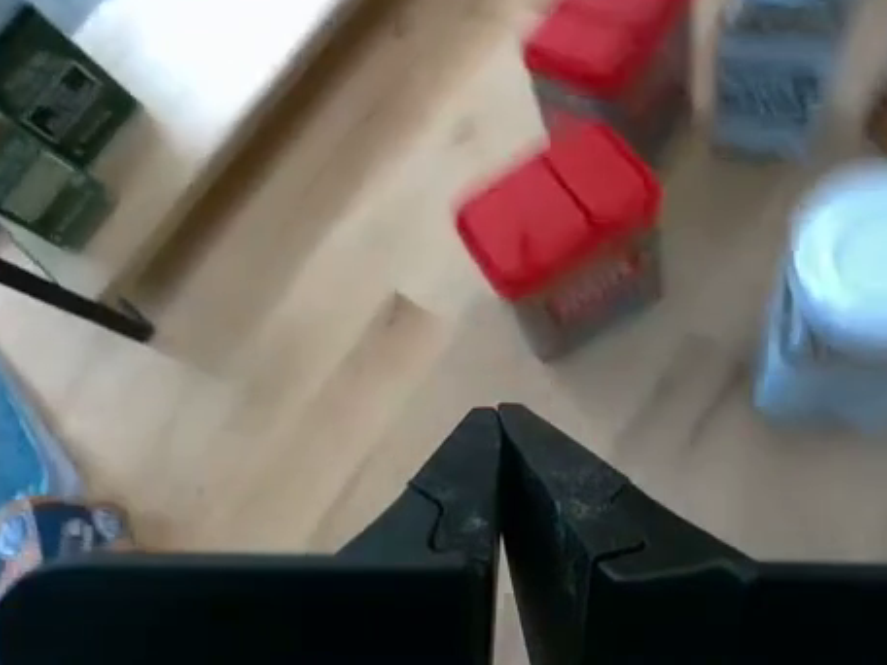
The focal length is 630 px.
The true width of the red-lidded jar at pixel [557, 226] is 6.3cm.
